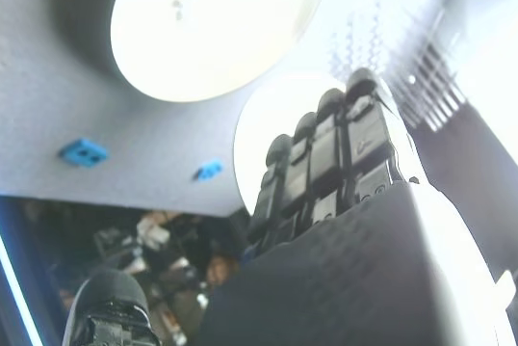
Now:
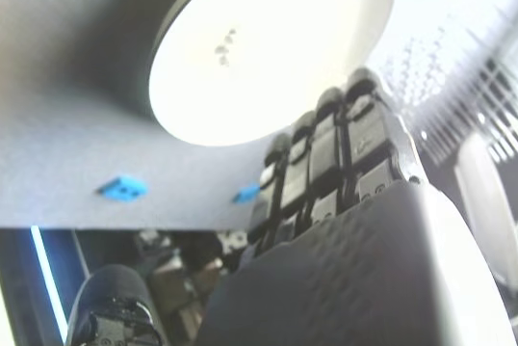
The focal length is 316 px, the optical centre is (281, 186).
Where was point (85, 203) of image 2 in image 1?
[44, 167]
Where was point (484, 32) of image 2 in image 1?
[418, 11]
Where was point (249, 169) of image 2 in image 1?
[209, 140]
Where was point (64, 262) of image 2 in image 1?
[21, 246]
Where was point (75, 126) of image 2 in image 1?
[37, 77]
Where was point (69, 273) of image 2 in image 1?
[27, 253]
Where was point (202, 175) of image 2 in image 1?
[163, 144]
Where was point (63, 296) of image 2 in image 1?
[22, 278]
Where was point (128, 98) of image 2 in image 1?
[90, 50]
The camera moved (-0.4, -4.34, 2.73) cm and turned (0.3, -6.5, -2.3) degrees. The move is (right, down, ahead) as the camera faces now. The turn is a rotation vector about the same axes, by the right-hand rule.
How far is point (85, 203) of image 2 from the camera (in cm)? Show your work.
Same point in image 1: (44, 167)
Lens distortion: small
With the camera's turn undone = (44, 167) rotated by (-0.3, 6.5, 2.3) degrees = (97, 162)
Parallax in y = 162 - 203 = -41 px
Pixels from centre = 162 - 186 = -24 px
Depth = (focal length * move down - pixels from centre * move ahead) / parallax = (316 * (-4.34) - (-24) * 2.73) / (-41) = (-1371.44 - (-65.52)) / (-41) = -1305.92 / (-41) = 31.9 cm
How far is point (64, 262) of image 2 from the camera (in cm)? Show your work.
Same point in image 1: (21, 246)
Lens distortion: small
With the camera's turn undone = (21, 246) rotated by (-0.3, 6.5, 2.3) degrees = (74, 234)
Parallax in y = 234 - 262 = -28 px
Pixels from centre = 234 - 186 = 48 px
Depth = (focal length * move down - pixels from centre * move ahead) / parallax = (316 * (-4.34) - 48 * 2.73) / (-28) = (-1371.44 - 131.04) / (-28) = -1502.48 / (-28) = 53.7 cm
